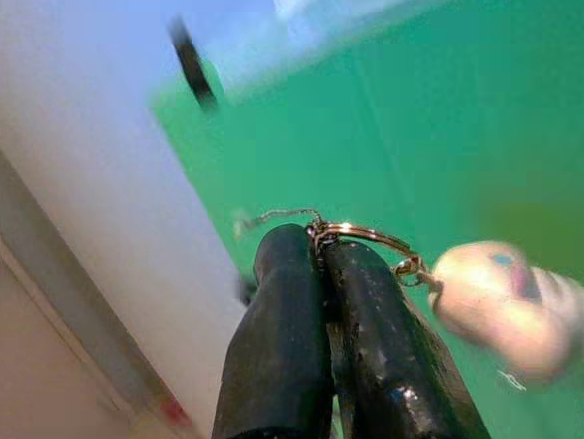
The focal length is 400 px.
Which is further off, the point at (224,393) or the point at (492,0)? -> The point at (492,0)
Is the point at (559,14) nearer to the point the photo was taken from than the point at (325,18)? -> Yes
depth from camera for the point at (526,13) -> 100 mm
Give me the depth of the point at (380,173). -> 156 mm
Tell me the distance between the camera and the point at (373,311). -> 64 mm
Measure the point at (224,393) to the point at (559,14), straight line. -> 112 mm
